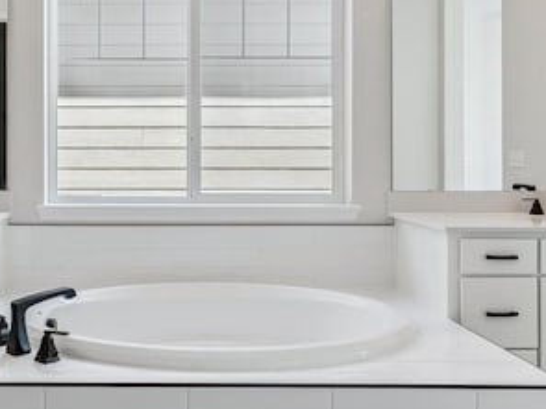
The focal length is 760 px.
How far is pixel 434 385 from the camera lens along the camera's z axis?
192 cm

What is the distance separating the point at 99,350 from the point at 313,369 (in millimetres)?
569

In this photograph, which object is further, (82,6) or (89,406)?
(82,6)

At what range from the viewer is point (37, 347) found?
2128 mm

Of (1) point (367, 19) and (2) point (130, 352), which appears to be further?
(1) point (367, 19)

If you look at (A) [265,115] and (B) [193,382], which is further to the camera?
(A) [265,115]

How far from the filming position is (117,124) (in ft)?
10.7

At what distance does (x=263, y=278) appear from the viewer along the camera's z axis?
321 centimetres

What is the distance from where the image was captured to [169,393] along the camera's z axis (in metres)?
1.85

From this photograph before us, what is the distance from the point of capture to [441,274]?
2.79 m

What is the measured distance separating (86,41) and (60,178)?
0.61 metres

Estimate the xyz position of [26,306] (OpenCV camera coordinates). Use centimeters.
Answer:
(-71, 29, 215)

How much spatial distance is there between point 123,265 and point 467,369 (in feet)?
5.14

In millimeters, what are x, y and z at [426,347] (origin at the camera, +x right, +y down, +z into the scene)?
(437, 409, 2278)

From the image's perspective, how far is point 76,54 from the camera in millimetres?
3239

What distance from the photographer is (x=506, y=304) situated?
2.75 m

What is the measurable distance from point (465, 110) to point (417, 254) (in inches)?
27.3

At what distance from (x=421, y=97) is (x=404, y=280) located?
2.53ft

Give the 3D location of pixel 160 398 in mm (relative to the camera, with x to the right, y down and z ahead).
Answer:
(-275, 470, 1845)

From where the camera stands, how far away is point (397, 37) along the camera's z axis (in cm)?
326

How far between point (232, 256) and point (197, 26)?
100 cm
